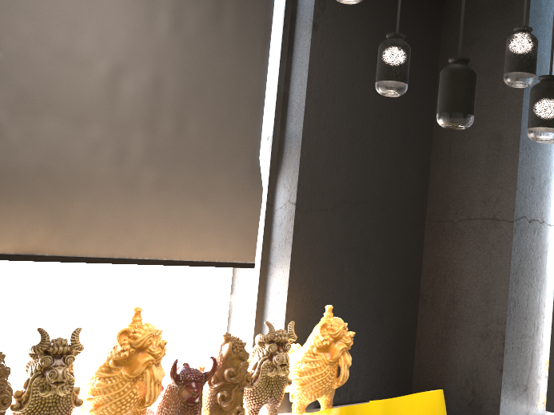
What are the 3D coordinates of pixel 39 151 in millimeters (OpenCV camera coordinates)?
(-1096, -263, 3336)

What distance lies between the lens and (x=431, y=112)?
15.2 feet

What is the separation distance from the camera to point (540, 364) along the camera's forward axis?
4.33 m

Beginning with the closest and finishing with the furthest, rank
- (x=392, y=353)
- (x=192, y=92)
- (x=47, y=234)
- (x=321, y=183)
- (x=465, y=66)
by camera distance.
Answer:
1. (x=465, y=66)
2. (x=47, y=234)
3. (x=192, y=92)
4. (x=321, y=183)
5. (x=392, y=353)

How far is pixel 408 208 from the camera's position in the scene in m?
4.55

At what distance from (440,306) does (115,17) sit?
2616 mm

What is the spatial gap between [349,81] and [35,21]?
5.87 ft

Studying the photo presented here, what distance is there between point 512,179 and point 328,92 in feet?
3.97

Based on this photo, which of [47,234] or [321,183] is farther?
[321,183]

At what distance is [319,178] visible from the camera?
4.09 m

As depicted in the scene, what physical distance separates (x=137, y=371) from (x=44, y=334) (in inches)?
15.6

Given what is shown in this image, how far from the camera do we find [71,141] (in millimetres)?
3433

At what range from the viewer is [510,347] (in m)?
4.13

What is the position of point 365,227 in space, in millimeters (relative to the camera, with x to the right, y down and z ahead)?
(545, 120, 4323)

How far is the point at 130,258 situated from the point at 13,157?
30.2 inches

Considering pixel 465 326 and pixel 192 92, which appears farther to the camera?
pixel 465 326

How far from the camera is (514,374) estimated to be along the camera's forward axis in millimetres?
4165

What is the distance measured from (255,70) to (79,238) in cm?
137

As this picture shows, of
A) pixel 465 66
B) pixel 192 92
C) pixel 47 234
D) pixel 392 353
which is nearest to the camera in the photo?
pixel 465 66

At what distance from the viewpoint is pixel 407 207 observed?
14.9 feet

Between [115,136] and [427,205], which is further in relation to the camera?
[427,205]

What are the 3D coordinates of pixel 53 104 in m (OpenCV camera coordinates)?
(-1.05, -0.49, 3.37)

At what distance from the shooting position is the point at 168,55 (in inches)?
146
